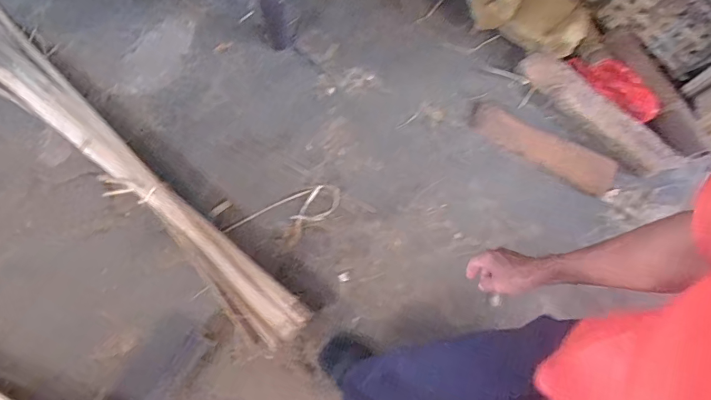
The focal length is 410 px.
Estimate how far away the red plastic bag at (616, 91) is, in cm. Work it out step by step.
Edge pixels: (573, 57), (657, 116)
Actual span ≈ 34.4 cm
Apparent span = √((657 - 573)² + (116 - 57)²) = 103 px
Depth = focal length × actual span / apparent span = 410 × 34.4 / 103 = 136.9 cm
